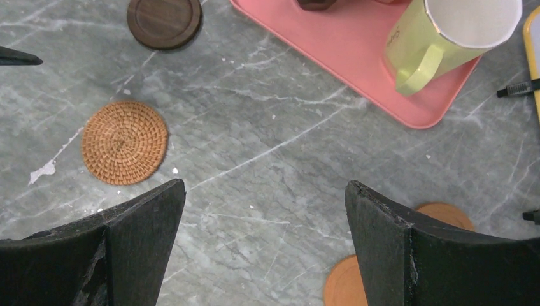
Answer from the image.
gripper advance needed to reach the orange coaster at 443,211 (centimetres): 7.0
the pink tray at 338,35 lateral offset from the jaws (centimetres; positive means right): +8.3
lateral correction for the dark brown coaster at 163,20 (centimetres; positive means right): -13.0
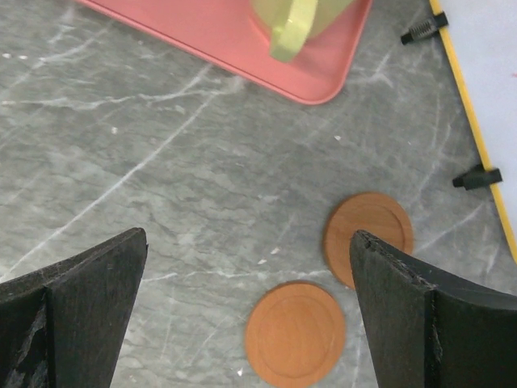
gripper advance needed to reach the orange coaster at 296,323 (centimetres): 2.6
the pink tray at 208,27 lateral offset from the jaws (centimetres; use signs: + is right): -4.0
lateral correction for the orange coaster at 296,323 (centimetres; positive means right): +3.6
